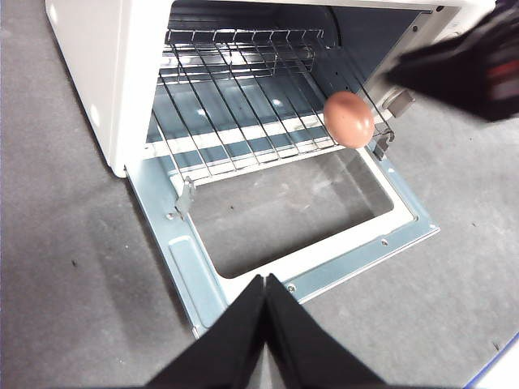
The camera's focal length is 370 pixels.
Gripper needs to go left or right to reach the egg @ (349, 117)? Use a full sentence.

For alignment with the egg @ (349, 117), the direction of travel is right.

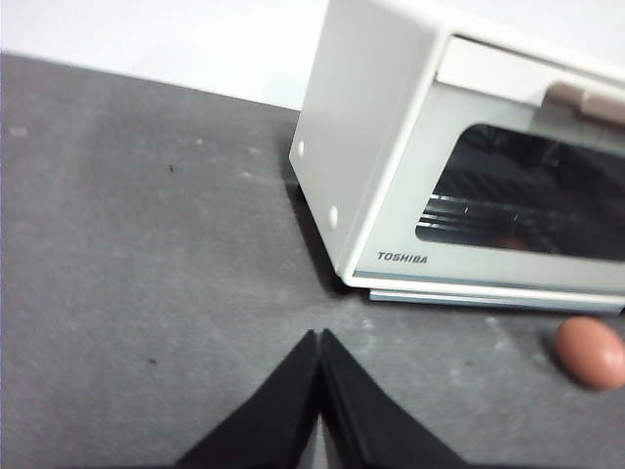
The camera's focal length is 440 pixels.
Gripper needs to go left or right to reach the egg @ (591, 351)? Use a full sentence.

For alignment with the egg @ (591, 351), the direction of travel is right.

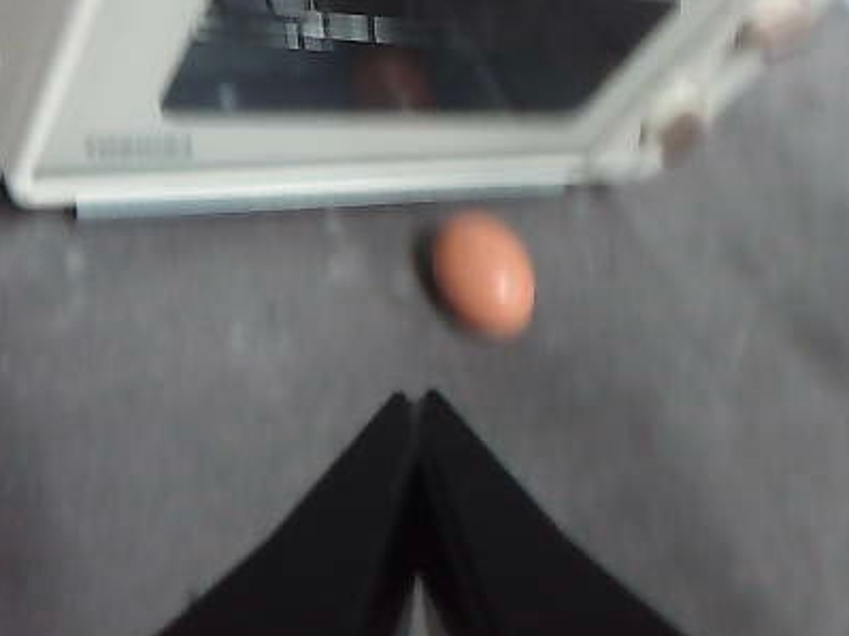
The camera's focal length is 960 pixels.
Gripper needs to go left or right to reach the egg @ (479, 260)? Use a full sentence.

For alignment with the egg @ (479, 260), the direction of travel is right.

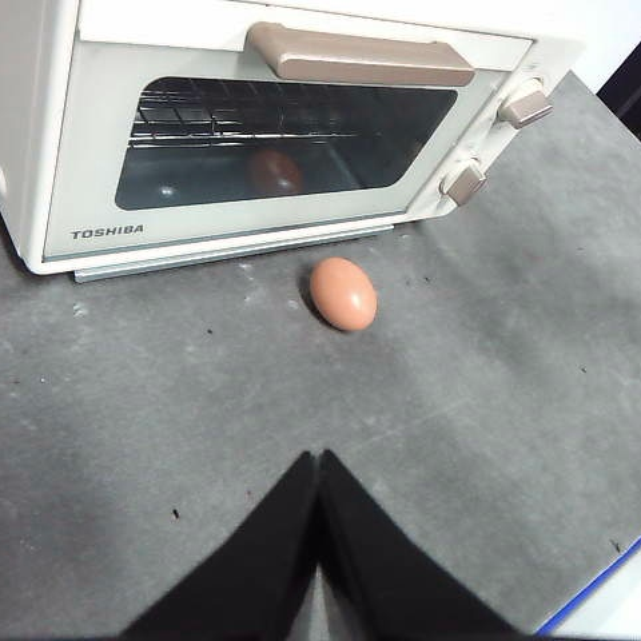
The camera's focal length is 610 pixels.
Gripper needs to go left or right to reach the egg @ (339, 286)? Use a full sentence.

For alignment with the egg @ (339, 286), the direction of travel is right.

